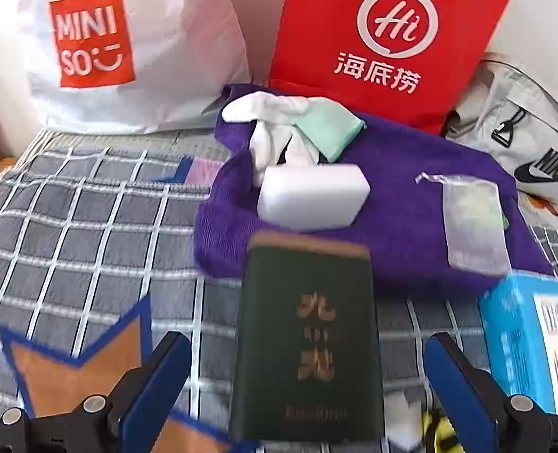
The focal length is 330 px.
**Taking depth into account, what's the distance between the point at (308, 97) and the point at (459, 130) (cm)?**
approx. 22.9 centimetres

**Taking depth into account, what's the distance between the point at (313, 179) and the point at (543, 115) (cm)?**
approx. 36.8 centimetres

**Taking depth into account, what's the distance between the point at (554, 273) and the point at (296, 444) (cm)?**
approx. 30.7 centimetres

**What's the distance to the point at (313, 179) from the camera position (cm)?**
approx. 24.3 centimetres

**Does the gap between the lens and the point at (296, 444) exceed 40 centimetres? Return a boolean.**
false

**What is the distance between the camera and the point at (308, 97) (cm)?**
approx. 35.6 centimetres

